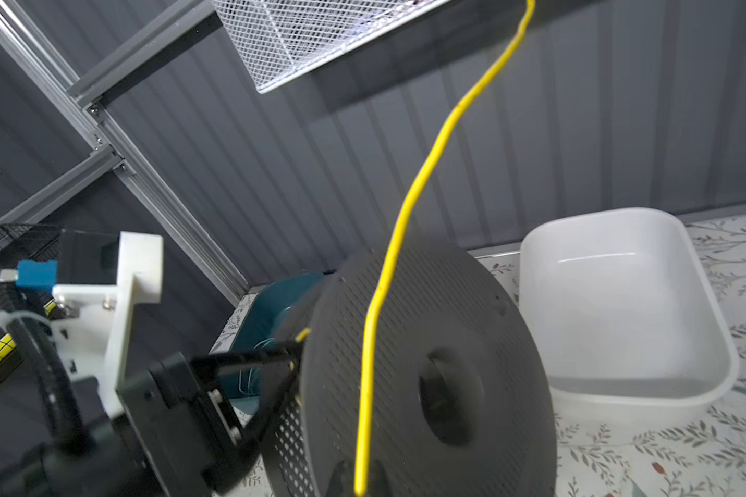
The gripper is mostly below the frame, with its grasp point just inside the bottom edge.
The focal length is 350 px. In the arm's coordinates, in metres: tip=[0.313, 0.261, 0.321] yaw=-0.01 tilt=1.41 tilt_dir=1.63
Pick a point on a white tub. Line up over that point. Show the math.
White tub: at (620, 309)
Going straight down, the gripper lands: below the picture
Offset right in the picture: about 0.208 m
Offset up in the picture: about 0.265 m
Picture right, in the arm's axes = (cos(yaw), sin(yaw)) = (cos(-0.01), sin(-0.01)) = (1.000, -0.010)
Picture up, in the arm's axes = (-sin(yaw), cos(yaw)) = (0.010, 1.000)
Move = offset right * picture right + offset up * picture up = 0.208 * (1.000, -0.010) + 0.265 * (0.010, 1.000) = (0.211, 0.263) m
Target = tip + move = (0.313, 0.261) + (0.211, 0.263) = (0.524, 0.524) m
Length of the move = sqrt(0.211^2 + 0.263^2) = 0.337 m
Lined up before moving (within 0.02 m)? 0.337 >= 0.02, so no
